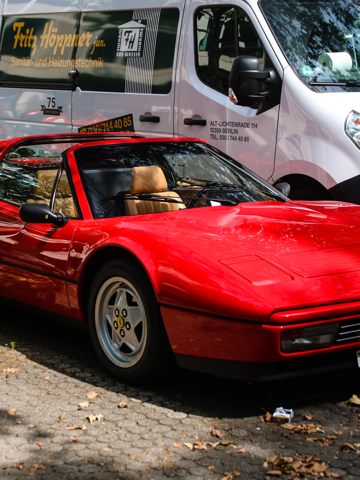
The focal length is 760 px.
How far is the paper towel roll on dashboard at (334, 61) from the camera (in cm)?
672.3
